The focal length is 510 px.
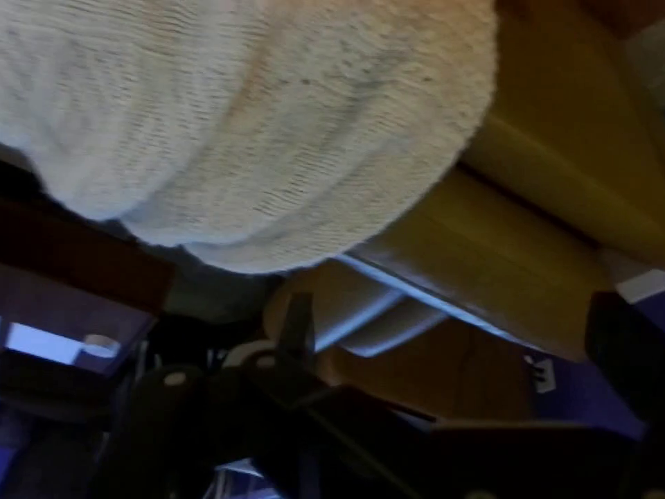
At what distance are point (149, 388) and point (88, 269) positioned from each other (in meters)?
1.624

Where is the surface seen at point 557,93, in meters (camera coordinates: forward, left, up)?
(0.524, -0.237, 0.164)

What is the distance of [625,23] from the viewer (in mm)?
1128

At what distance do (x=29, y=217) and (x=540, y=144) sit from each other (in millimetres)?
1529

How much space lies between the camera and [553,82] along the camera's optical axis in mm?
532

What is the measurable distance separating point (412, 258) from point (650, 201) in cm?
28.3

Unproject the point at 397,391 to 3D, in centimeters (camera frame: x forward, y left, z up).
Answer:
(166.2, -21.6, -46.9)

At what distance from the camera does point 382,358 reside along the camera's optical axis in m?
1.681

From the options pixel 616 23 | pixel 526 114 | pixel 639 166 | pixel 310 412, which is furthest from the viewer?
pixel 616 23

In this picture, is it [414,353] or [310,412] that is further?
[414,353]

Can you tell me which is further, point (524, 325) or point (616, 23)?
point (616, 23)

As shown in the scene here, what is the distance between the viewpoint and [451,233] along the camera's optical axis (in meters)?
0.480

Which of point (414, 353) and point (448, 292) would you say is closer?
point (448, 292)

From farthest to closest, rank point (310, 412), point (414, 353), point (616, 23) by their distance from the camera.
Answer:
point (414, 353) → point (616, 23) → point (310, 412)

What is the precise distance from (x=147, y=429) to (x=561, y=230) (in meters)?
0.545

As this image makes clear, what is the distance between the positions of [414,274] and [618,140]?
0.295 metres

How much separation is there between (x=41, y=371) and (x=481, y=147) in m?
2.123

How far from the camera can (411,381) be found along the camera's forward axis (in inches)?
66.98

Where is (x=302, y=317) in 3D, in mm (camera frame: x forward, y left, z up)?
(138, 8, -19)

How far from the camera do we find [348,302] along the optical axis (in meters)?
1.394

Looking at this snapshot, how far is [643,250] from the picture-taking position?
0.555 metres

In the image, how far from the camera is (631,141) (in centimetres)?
57.8

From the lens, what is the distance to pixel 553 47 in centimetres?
57.4
